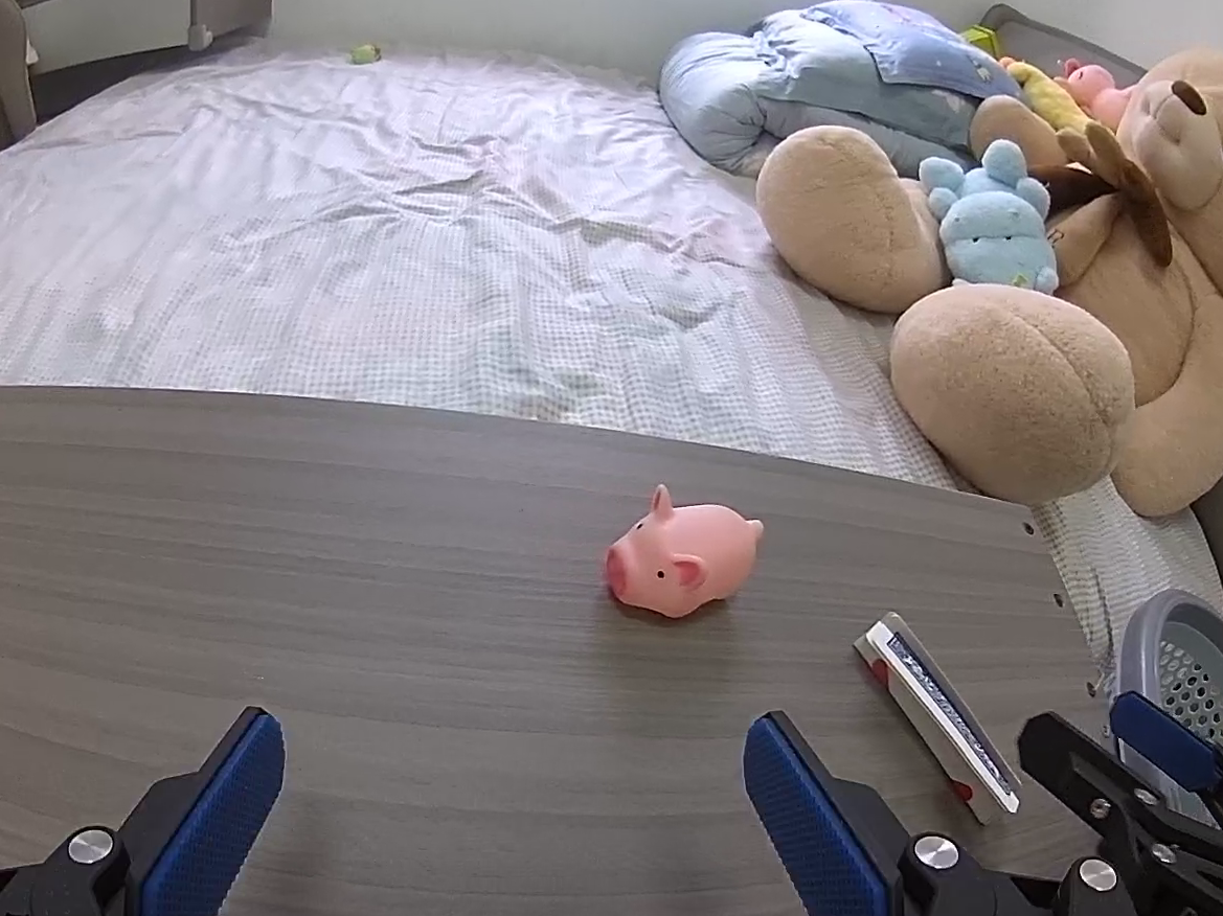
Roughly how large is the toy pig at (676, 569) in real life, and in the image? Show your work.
True size: about 3.6 cm
Endpoints: (661, 613), (699, 505)
Size in the image = sqrt((699 - 661)^2 + (613 - 505)^2) = 114 px
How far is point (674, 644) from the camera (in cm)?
19.8
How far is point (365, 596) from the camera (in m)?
0.193
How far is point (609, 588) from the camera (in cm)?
20.8
